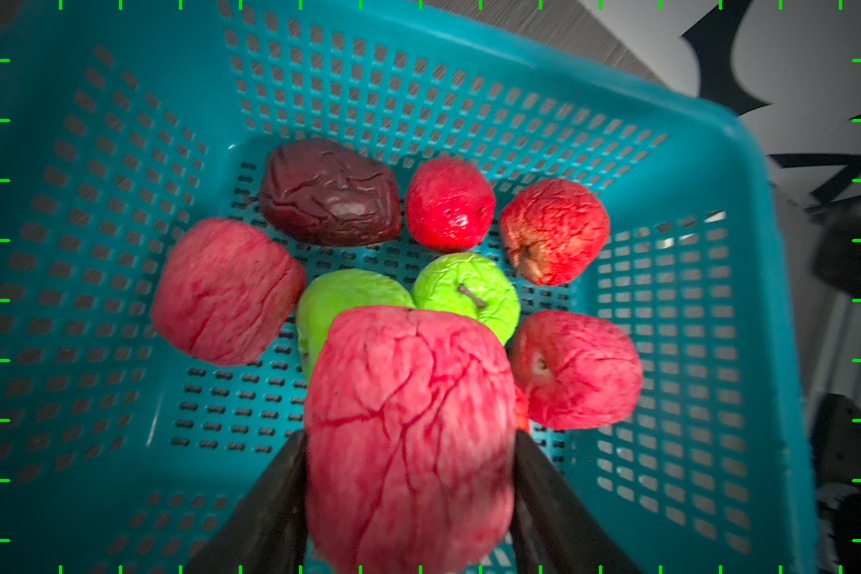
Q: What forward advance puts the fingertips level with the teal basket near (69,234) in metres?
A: 0.066 m
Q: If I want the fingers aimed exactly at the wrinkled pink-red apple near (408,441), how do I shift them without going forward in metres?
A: right 0.002 m / up 0.024 m
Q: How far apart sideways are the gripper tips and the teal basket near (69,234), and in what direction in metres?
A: left 0.136 m
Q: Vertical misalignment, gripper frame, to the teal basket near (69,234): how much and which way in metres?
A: up 0.036 m
